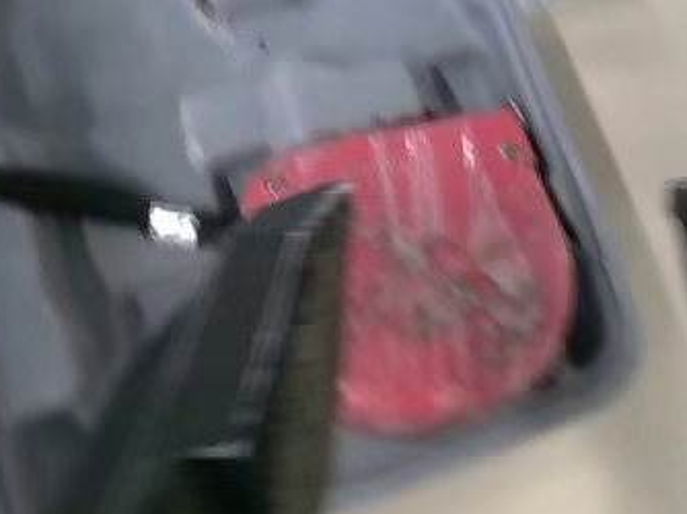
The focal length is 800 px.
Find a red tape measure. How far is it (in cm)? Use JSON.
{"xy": [412, 274], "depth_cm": 14.9}
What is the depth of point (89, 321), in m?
0.146
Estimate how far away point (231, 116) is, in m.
0.159
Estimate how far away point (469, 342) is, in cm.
14.8
